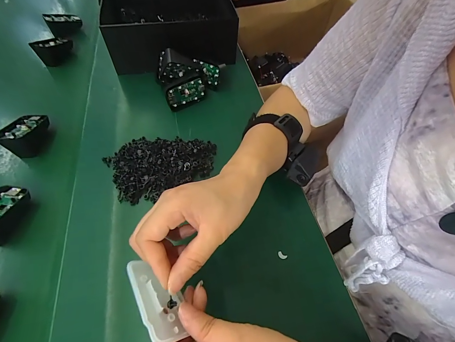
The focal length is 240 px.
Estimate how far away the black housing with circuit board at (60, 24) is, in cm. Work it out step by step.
Edges: (44, 21), (82, 22)
True size ≈ 8.4 cm
Apparent size = √((82 - 44)² + (22 - 21)²) = 38 px
Depth = focal length × true size / apparent size = 240 × 8.4 / 38 = 53.1 cm
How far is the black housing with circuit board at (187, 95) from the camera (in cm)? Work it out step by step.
Edges: (166, 100), (204, 83)
True size ≈ 6.9 cm
Apparent size = √((204 - 166)² + (100 - 83)²) = 42 px
Depth = focal length × true size / apparent size = 240 × 6.9 / 42 = 39.4 cm
